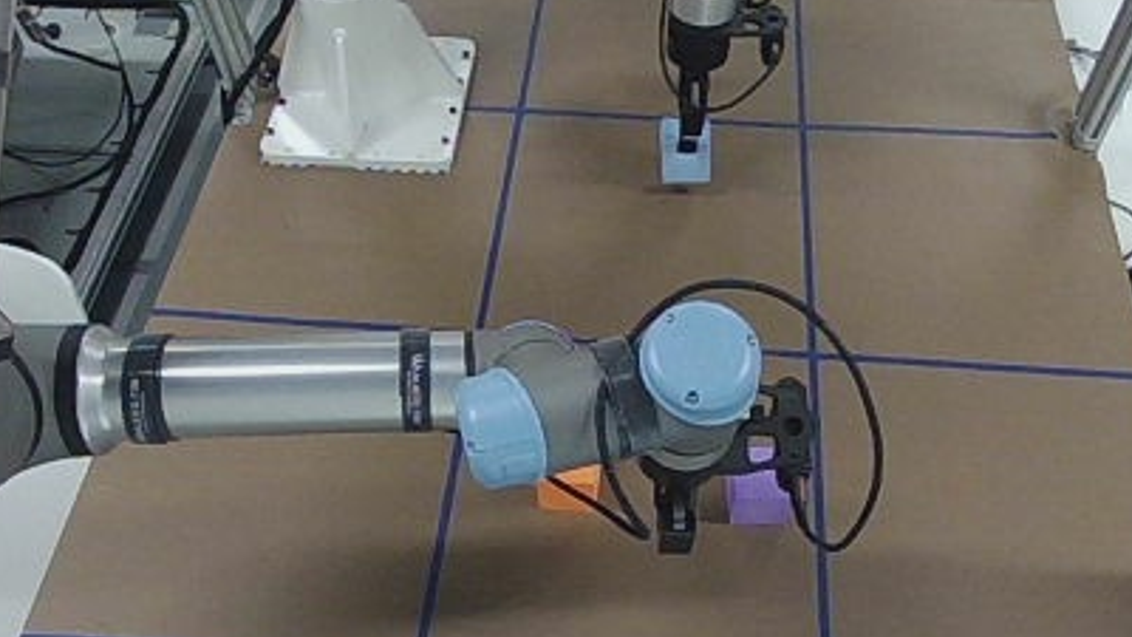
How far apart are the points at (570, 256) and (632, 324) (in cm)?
13.0
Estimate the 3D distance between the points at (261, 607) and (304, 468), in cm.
16.0
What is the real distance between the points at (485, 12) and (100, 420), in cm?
107.7
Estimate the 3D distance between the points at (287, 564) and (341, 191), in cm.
53.6
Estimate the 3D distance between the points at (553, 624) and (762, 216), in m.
0.609
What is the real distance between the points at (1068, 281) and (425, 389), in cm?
89.2
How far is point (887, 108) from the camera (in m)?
1.489
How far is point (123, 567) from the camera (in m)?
1.078
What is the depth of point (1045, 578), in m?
1.071
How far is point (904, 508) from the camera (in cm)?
112.1
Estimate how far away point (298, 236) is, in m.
1.340
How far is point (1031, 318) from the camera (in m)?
1.266
